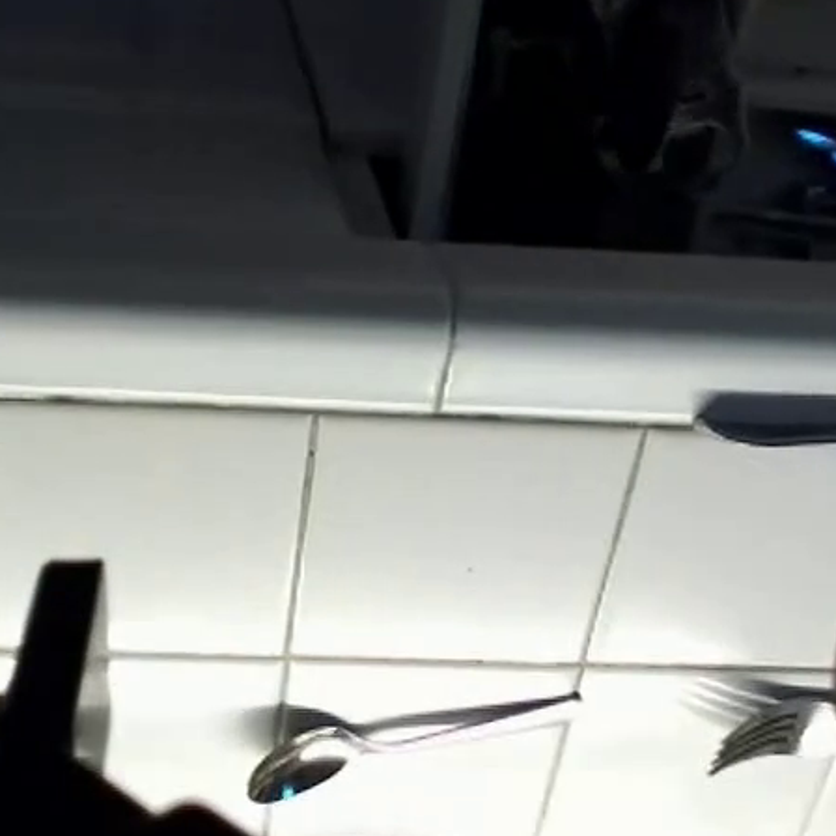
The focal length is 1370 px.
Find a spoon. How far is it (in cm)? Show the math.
Location: (318, 751)
Opposite edges: (251, 777), (524, 700)
Apparent size = √((524 − 251)² + (777 − 700)²) = 284 px
Actual size ≈ 10.7 cm
Depth = focal length × actual size ÷ apparent size = 1370 × 10.7 ÷ 284 = 51.6 cm
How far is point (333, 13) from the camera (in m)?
0.813
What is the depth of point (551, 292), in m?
0.446
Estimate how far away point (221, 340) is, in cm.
43.4
